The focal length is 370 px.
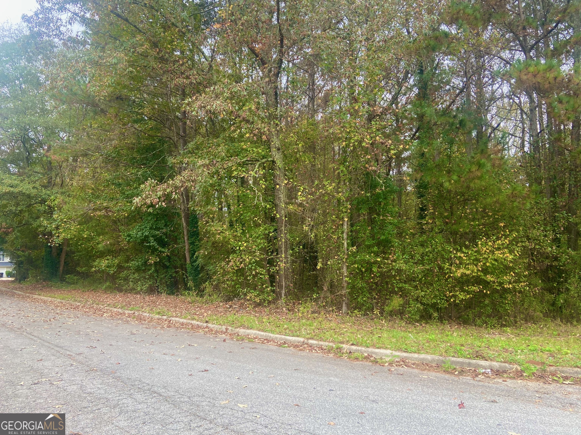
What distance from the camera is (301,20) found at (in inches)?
448

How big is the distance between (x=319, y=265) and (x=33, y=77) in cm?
2419

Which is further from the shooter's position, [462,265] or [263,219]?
[263,219]

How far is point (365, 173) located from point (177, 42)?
355 inches

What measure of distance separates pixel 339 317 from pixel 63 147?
48.9 feet

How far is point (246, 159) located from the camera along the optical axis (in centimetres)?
1216

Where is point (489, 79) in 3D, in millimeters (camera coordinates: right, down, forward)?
(7396, -5124, 13568)

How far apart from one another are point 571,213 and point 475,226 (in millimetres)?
3605

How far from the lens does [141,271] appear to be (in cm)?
1964

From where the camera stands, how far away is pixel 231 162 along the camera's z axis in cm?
1202

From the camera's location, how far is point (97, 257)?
22.9 metres

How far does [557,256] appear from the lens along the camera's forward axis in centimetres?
1210

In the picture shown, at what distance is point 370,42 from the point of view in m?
10.6

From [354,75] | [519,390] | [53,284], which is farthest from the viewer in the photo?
[53,284]

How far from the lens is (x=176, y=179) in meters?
12.1

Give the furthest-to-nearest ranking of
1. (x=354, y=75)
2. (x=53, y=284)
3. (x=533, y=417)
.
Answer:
(x=53, y=284)
(x=354, y=75)
(x=533, y=417)

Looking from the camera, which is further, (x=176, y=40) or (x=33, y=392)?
(x=176, y=40)

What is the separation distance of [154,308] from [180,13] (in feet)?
34.9

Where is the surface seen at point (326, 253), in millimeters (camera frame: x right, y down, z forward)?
(1250, 1243, 12554)

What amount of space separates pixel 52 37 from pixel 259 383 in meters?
16.4

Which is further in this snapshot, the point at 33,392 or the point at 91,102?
the point at 91,102

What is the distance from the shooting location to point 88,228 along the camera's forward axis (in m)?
20.1

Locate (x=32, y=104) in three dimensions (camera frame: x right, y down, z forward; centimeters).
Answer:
(-1628, -712, 2304)
